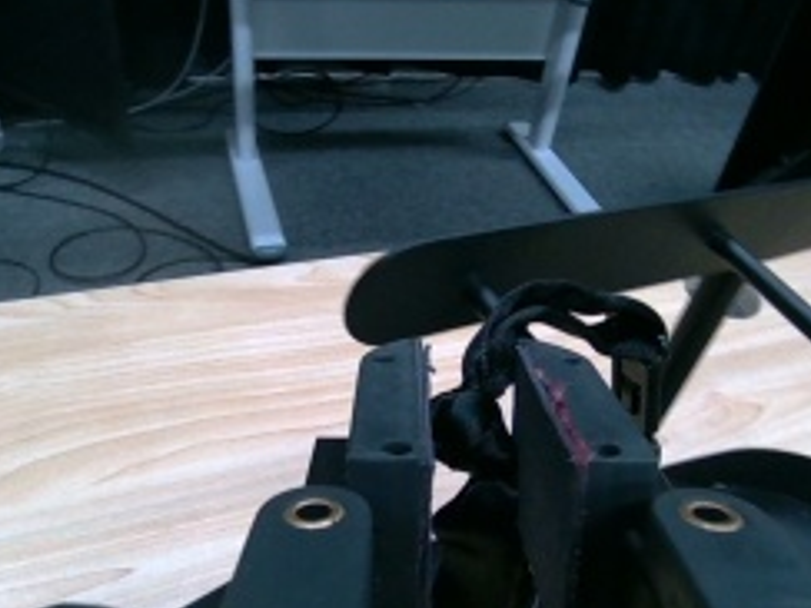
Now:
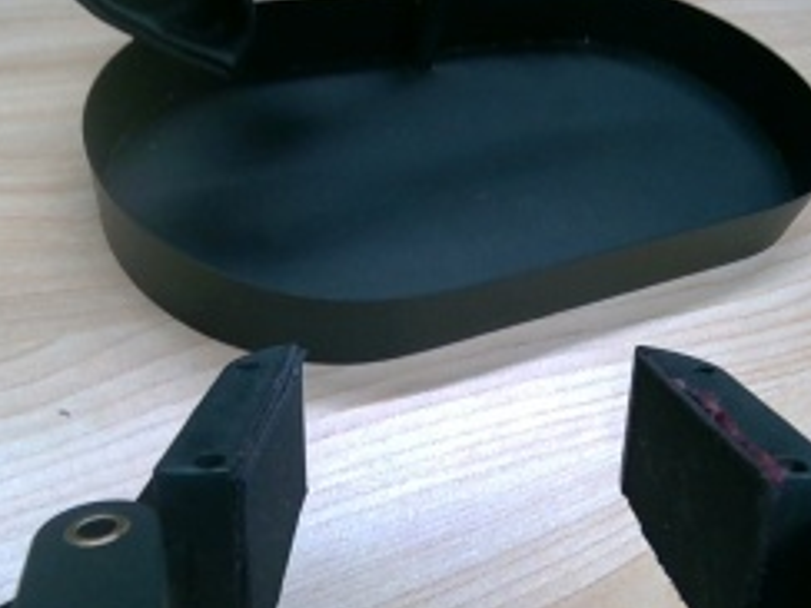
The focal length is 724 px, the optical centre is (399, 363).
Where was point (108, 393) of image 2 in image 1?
out of view
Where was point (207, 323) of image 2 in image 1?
out of view
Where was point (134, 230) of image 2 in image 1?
out of view
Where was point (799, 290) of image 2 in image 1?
out of view
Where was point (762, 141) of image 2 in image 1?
out of view
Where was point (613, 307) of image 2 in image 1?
out of view
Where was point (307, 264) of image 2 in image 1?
out of view
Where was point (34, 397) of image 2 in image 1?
out of view
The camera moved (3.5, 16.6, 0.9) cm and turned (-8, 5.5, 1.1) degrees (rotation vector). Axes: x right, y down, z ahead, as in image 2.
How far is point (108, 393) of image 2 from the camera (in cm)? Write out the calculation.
Same point in image 1: out of view, so can't triangulate
Estimated depth ≈ 19.8 cm
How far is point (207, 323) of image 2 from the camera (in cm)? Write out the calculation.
Same point in image 1: out of view, so can't triangulate
Estimated depth ≈ 21.1 cm
